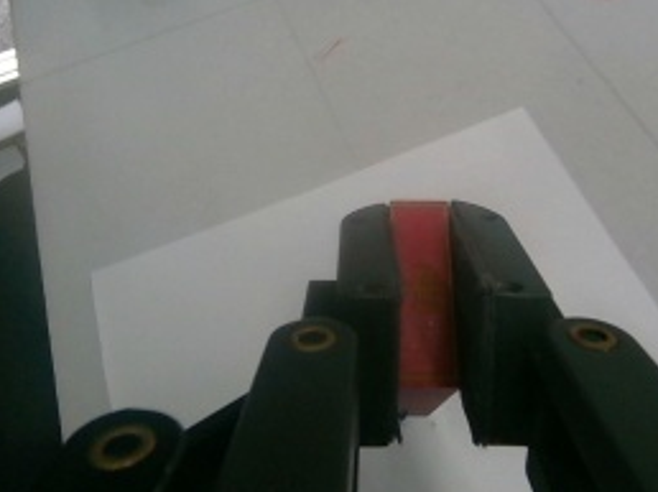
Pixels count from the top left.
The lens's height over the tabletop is 154 mm.
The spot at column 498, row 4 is 0 mm above the tabletop.
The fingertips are 50 mm off the tabletop.
